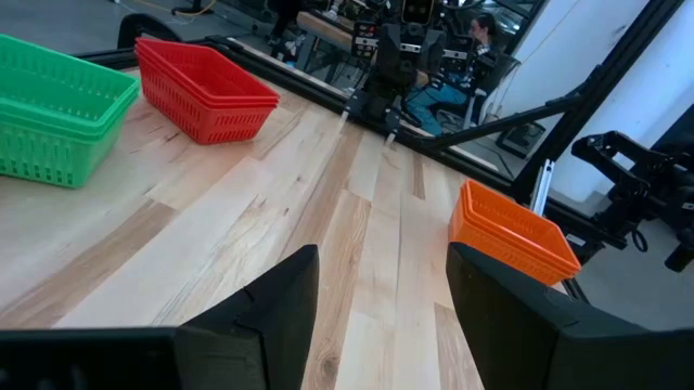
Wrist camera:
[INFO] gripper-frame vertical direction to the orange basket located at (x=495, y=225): Down
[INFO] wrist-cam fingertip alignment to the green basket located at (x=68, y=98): Left 0.281 metres, then up 0.033 metres
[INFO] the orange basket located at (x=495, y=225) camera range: 0.432 metres
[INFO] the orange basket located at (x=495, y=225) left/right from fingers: Right 0.167 metres
